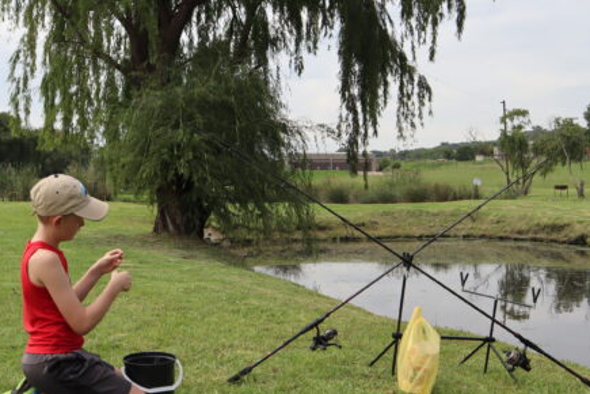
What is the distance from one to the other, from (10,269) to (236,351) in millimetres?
4827

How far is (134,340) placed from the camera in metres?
5.41

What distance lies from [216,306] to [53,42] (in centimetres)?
912

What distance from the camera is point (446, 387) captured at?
189 inches

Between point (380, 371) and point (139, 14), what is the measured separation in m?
10.5

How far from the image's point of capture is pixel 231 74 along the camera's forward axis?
504 inches

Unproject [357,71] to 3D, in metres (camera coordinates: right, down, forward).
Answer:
(1.36, -2.80, 14.50)

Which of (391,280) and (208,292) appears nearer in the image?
(208,292)

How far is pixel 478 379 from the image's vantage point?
5.11 metres

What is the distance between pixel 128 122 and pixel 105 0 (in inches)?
96.3

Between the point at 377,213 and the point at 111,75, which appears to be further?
the point at 377,213

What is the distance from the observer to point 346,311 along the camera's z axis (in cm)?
810

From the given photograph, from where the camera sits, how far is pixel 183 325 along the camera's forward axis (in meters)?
6.10

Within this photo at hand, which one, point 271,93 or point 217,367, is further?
point 271,93

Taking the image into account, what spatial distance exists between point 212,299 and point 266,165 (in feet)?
18.5

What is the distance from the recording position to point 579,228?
72.8 feet

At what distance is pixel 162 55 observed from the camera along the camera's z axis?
13299 mm

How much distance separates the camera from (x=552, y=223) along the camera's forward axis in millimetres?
23179

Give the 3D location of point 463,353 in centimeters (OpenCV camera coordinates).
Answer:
(149, 140, 599)

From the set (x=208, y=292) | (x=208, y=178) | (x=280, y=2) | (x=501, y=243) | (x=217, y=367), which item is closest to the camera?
(x=217, y=367)

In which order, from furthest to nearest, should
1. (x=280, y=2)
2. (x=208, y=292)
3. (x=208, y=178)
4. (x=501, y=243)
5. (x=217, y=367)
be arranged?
(x=501, y=243)
(x=280, y=2)
(x=208, y=178)
(x=208, y=292)
(x=217, y=367)

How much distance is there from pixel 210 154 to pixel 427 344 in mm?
8310

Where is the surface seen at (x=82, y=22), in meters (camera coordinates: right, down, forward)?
(-4.32, -3.54, 12.63)
